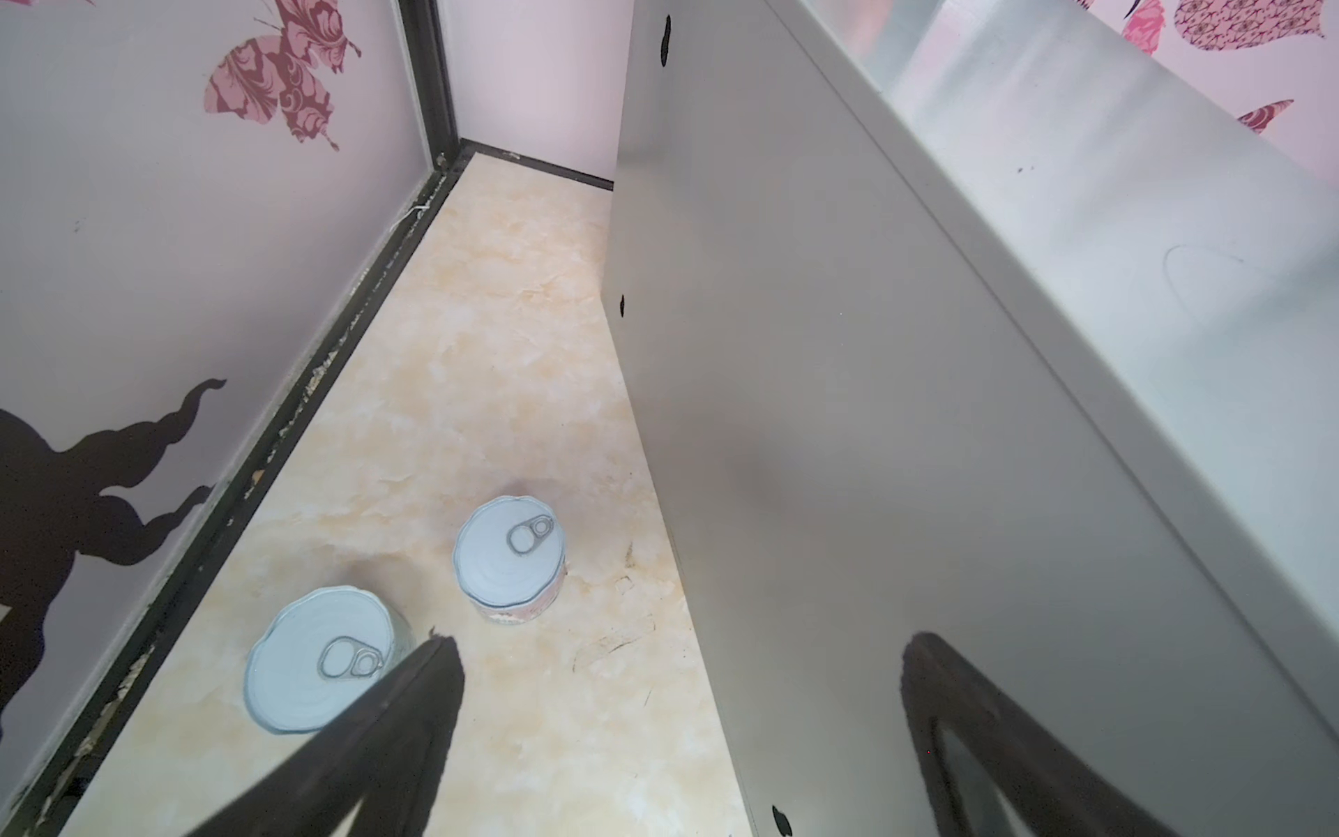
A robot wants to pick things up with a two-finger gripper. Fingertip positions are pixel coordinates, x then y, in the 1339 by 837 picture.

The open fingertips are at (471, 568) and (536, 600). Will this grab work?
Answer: No

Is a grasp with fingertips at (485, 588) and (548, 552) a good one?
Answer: No

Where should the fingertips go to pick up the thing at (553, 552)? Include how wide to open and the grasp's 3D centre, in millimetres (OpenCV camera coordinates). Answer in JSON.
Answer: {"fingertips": [[449, 587], [573, 540]], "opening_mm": 90, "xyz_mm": [-122, 115, 349]}

